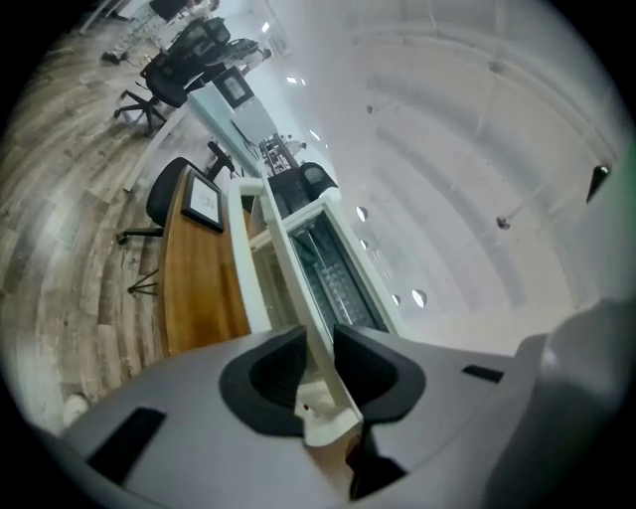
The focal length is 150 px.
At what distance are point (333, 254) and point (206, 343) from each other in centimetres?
27.8

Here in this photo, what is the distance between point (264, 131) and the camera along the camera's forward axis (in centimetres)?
91.4

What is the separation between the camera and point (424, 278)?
451.1 cm

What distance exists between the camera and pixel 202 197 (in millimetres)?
291

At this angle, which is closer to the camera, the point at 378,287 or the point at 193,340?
the point at 193,340

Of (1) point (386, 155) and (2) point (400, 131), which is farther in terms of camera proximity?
(1) point (386, 155)

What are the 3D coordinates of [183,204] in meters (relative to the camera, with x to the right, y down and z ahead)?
(-0.271, -0.097, 0.232)

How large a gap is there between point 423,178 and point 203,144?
4.458 m

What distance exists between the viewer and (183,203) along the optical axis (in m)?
0.233

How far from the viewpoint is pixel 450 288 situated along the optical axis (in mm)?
3432

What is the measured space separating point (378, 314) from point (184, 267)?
1.098 ft

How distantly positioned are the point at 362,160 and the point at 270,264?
533.4 centimetres

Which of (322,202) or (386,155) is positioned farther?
(386,155)

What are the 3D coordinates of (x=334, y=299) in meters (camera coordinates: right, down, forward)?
(0.031, 0.092, 0.285)

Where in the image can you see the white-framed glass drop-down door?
(323, 393)

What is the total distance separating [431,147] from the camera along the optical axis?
7.293 ft

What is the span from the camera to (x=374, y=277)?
243 millimetres

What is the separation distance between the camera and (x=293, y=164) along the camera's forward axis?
1.218m
